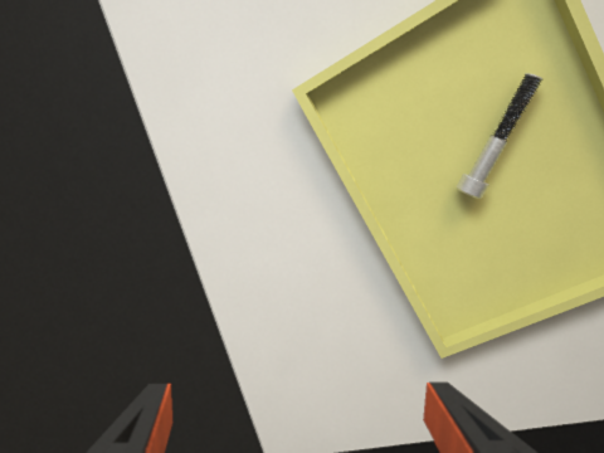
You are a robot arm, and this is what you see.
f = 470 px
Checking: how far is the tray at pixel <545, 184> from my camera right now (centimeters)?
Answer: 22.9 cm.
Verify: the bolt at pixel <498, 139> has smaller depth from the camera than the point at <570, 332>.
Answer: Yes.
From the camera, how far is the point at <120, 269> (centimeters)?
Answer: 129.5 cm.
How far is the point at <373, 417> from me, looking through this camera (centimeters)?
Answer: 27.8 cm.
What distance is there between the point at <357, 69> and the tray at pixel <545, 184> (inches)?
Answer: 4.0 in.
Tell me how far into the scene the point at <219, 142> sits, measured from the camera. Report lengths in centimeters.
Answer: 24.1 cm.
